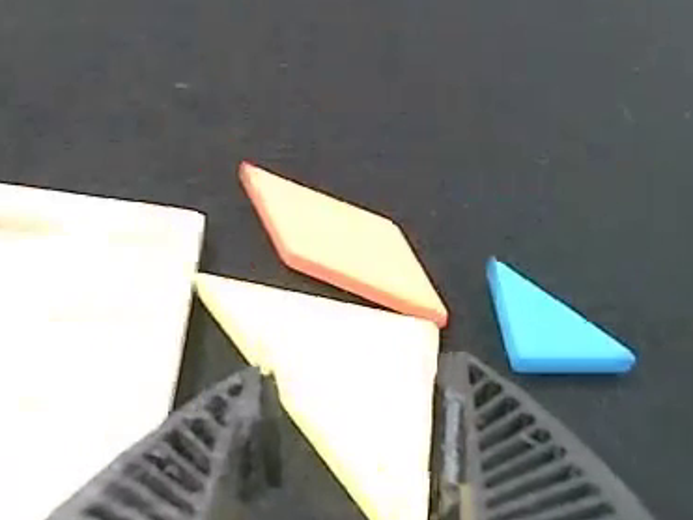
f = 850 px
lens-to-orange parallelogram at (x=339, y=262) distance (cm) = 24.3
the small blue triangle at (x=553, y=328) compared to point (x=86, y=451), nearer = point (x=86, y=451)
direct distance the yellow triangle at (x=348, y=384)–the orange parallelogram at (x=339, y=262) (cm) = 3.8
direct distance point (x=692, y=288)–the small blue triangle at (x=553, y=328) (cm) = 5.6
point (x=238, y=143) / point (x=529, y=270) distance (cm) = 10.0
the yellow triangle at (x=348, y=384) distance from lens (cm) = 22.3
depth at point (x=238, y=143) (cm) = 26.9
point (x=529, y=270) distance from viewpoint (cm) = 26.0
